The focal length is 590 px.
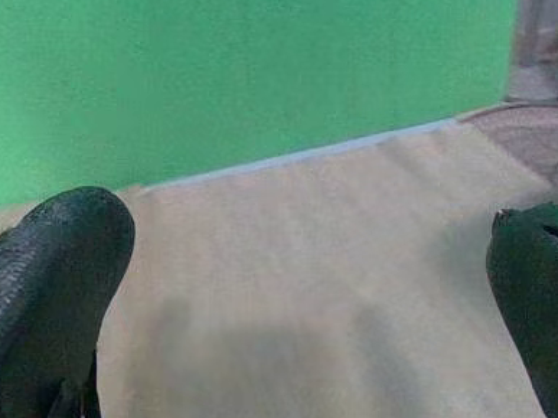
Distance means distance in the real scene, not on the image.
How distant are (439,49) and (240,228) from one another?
173 mm

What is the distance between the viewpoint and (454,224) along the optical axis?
35.4 centimetres

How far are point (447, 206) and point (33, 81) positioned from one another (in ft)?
0.844

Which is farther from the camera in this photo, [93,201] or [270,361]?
[270,361]

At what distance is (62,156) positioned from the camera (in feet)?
1.143

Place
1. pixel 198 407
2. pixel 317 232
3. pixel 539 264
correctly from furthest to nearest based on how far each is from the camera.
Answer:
pixel 317 232, pixel 198 407, pixel 539 264

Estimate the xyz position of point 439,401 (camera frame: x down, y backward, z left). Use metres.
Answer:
(0.083, -0.258, -0.069)

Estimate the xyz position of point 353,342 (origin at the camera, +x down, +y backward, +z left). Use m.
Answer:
(0.064, -0.288, -0.036)

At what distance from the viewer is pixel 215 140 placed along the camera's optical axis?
36.9cm

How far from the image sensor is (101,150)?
35.3 cm

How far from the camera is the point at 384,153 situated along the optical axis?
0.419 m

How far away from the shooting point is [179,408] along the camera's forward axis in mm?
265

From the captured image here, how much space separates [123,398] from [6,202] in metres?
0.157

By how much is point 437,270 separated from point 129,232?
248mm

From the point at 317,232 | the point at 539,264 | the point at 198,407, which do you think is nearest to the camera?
the point at 539,264

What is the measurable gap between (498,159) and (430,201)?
7.1 centimetres

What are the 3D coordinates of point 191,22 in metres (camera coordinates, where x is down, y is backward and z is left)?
(-0.106, -0.325, 0.050)

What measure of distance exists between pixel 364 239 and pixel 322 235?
25 mm

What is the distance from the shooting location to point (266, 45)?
34.4 cm

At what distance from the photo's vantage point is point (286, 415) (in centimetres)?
25.8

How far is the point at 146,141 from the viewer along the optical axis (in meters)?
0.357

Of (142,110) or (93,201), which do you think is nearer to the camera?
(93,201)

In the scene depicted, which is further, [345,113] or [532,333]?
[345,113]
